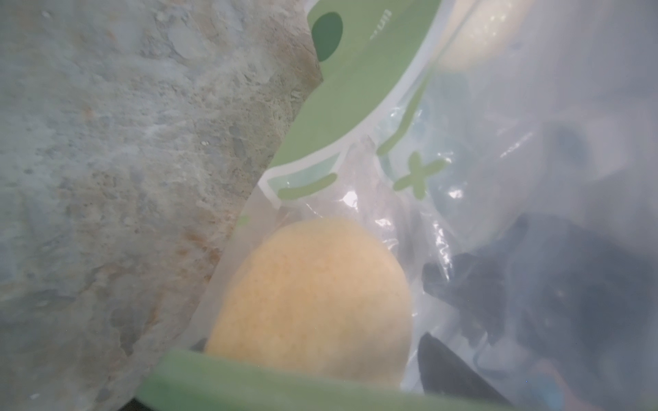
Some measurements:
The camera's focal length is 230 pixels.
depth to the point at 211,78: 0.103 m
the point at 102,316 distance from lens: 0.089 m
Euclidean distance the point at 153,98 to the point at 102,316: 0.083 m
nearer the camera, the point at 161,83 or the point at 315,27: The point at 161,83
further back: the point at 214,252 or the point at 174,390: The point at 214,252
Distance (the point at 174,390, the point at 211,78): 0.111 m
